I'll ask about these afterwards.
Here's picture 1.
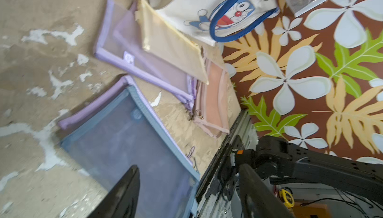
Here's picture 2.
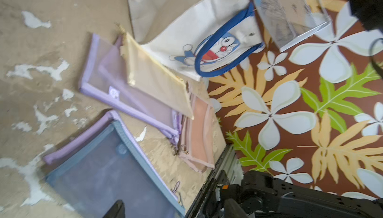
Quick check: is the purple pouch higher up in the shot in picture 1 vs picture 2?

Yes.

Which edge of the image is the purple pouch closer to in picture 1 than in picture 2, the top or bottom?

Top.

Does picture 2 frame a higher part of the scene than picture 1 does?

Yes.

